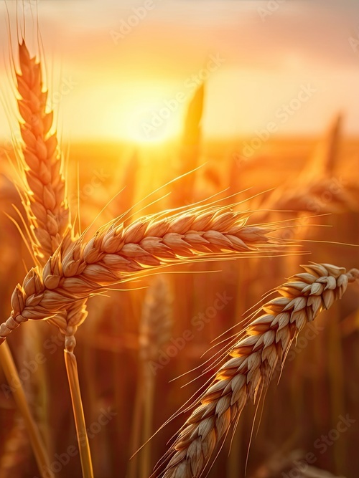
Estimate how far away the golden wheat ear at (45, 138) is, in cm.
25.3
